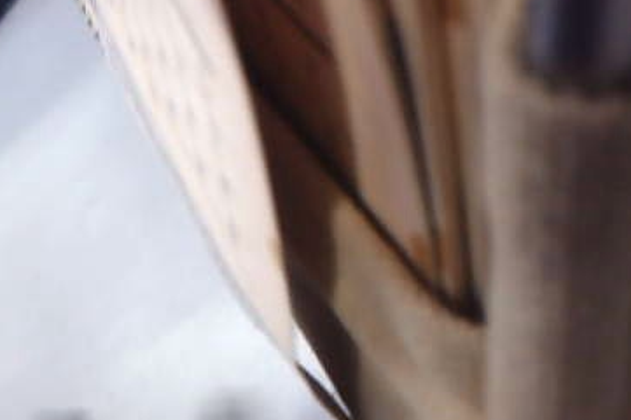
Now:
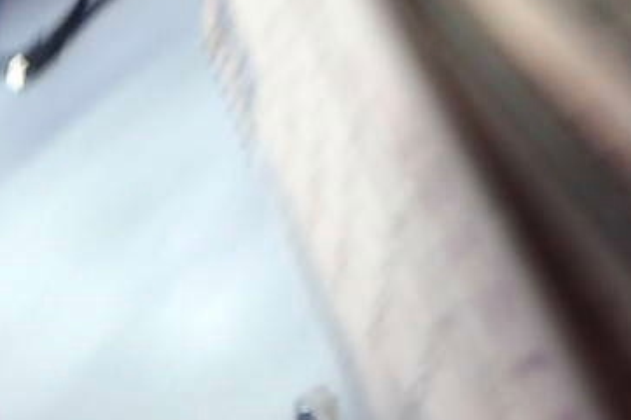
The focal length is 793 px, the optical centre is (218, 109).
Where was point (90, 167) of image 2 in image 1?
[17, 144]
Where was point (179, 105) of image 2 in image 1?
[105, 70]
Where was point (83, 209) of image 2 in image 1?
[9, 187]
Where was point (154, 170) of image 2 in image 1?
[80, 138]
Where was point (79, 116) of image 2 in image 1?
[7, 94]
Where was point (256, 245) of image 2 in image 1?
[181, 201]
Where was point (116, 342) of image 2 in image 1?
[41, 319]
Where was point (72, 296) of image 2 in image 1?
out of view
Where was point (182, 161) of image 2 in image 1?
[108, 126]
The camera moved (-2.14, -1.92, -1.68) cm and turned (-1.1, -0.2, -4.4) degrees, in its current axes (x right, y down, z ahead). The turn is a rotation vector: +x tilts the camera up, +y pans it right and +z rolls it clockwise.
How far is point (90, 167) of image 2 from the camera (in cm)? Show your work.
In image 1: (17, 144)
Lens distortion: small
Corrected for the turn = (17, 144) rotated by (1.1, 0.2, 4.4) degrees = (19, 113)
Parallax in x = 19 - 90 = -71 px
Pixels from centre = 19 - 218 = -199 px
Depth = (focal length · move right - pixels from centre · move ahead) / parallax = (793 · (-2.14) - (-199) · (-1.68)) / (-71) = (-1697.02 - 334.32) / (-71) = -2031.34 / (-71) = 28.6 cm
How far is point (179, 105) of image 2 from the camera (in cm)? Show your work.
In image 1: (105, 70)
Lens distortion: small
Corrected for the turn = (105, 70) rotated by (1.1, 0.2, 4.4) degrees = (112, 46)
Parallax in x = 112 - 179 = -67 px
Pixels from centre = 112 - 218 = -106 px
Depth = (focal length · move right - pixels from centre · move ahead) / parallax = (793 · (-2.14) - (-106) · (-1.68)) / (-67) = (-1697.02 - 178.08) / (-67) = -1875.1 / (-67) = 28.0 cm
